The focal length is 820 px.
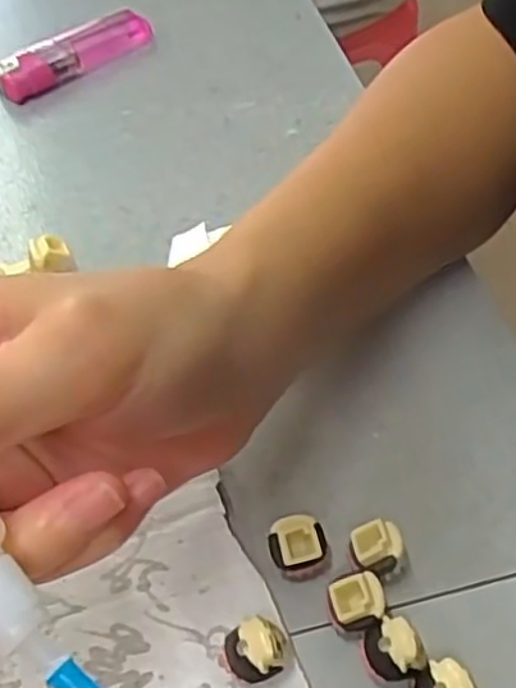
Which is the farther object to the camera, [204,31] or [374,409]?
[204,31]

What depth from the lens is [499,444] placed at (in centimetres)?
26.5

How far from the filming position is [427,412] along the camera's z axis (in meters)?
0.276

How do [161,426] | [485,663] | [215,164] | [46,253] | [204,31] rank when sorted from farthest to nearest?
1. [204,31]
2. [215,164]
3. [46,253]
4. [485,663]
5. [161,426]

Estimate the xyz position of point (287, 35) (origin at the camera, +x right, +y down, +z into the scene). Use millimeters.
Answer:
(15, -156, 434)

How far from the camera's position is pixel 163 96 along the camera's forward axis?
39.8 centimetres

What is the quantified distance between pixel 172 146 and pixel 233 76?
0.058m

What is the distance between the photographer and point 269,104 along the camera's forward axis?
1.285ft

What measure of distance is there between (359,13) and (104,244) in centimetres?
75.1

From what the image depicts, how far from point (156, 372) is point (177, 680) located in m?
0.092

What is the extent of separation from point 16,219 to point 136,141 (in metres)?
0.069

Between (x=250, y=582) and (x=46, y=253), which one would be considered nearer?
(x=250, y=582)

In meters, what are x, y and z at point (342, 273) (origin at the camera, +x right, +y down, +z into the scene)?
(0.026, -0.021, 0.251)

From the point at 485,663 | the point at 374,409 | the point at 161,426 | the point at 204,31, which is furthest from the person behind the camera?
the point at 204,31

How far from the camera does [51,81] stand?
39.8 cm

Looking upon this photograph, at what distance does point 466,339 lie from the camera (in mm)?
301

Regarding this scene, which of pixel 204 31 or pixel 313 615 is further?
pixel 204 31

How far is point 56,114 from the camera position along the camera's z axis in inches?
15.26

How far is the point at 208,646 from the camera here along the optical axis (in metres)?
0.218

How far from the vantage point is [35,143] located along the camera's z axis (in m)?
0.372

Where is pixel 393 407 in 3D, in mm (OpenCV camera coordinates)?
(46, 22, 276)

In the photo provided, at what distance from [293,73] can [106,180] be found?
11.6 centimetres

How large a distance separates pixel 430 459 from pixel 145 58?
0.860ft
